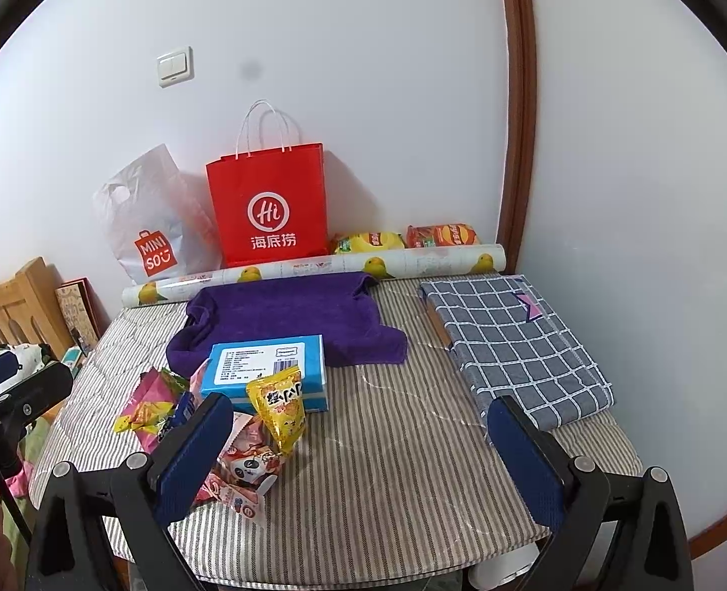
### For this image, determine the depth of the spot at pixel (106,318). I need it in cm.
~77.4 centimetres

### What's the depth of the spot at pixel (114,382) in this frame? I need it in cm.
~39.0 centimetres

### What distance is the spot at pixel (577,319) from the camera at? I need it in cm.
~55.1 centimetres

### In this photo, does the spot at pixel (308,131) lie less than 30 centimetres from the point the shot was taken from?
No

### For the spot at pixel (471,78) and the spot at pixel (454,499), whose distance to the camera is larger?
The spot at pixel (471,78)

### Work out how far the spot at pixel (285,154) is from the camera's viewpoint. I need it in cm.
~52.4 centimetres

